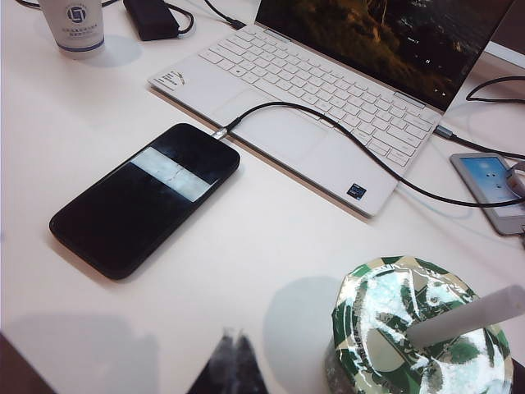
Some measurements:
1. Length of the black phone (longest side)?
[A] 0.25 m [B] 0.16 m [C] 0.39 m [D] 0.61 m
B
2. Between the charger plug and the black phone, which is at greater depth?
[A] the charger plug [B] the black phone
A
